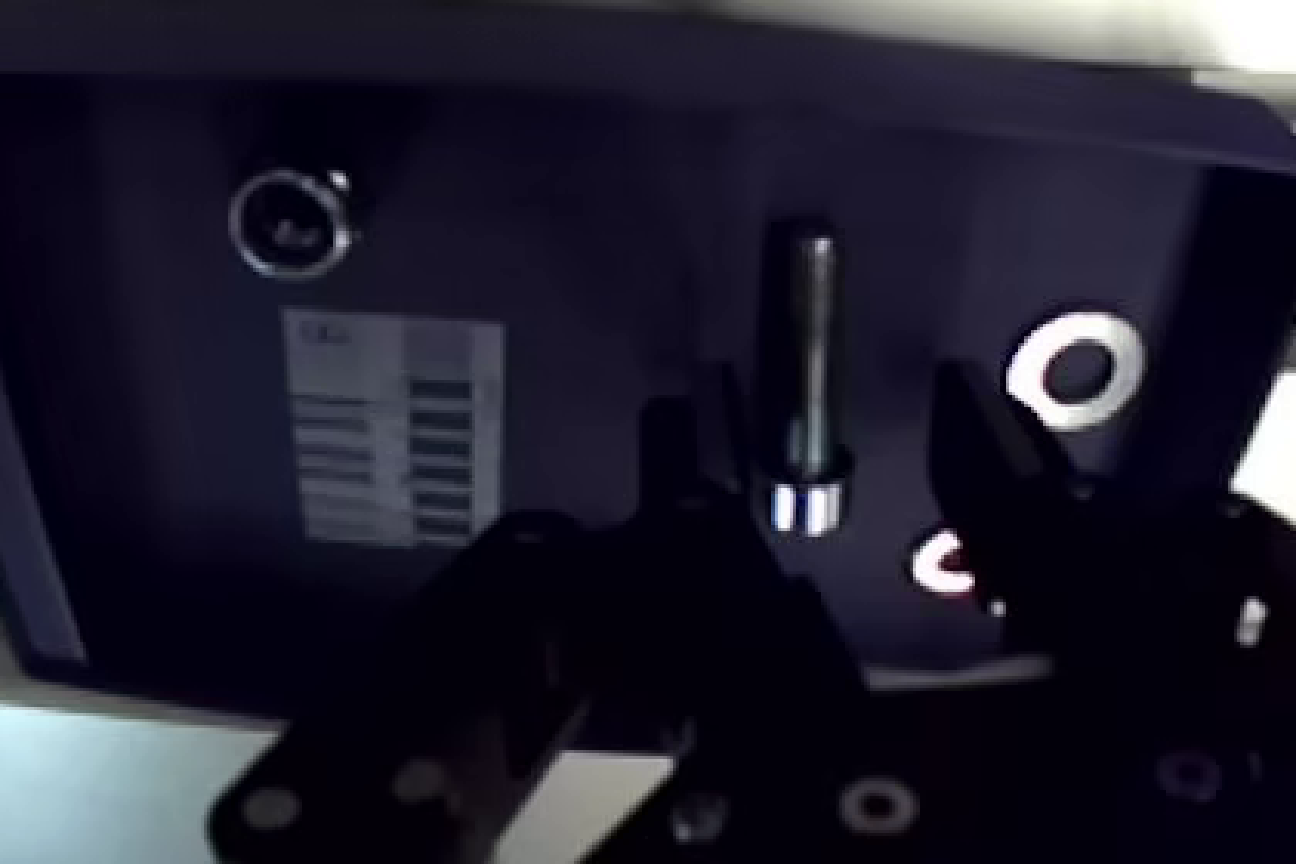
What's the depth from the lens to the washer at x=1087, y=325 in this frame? 0.181 m
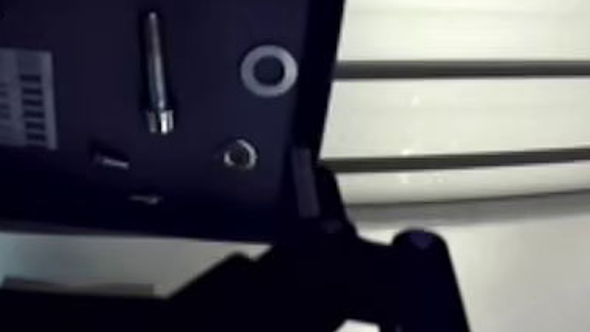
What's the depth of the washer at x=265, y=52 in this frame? 0.245 m
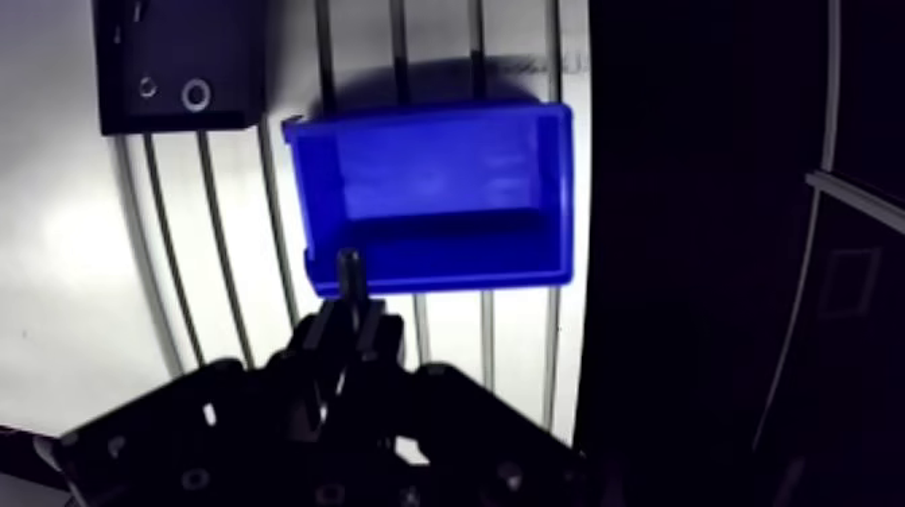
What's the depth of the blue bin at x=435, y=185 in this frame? 0.347 m
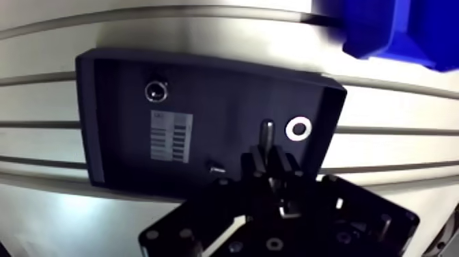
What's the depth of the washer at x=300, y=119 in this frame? 0.220 m
